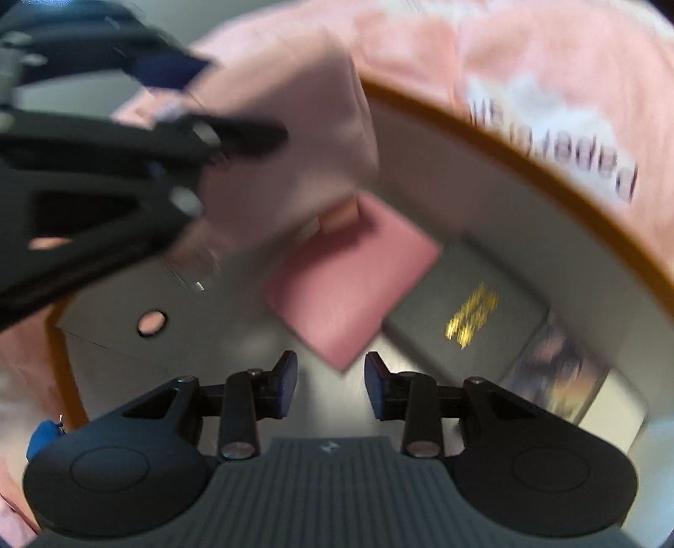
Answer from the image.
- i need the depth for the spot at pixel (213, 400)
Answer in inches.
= 3.2
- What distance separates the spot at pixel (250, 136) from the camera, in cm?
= 9.7
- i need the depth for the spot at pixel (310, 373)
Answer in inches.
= 8.0
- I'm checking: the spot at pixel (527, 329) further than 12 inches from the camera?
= No
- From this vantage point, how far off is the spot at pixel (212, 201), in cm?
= 12.2
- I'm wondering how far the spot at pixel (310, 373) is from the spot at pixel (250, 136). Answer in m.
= 0.154
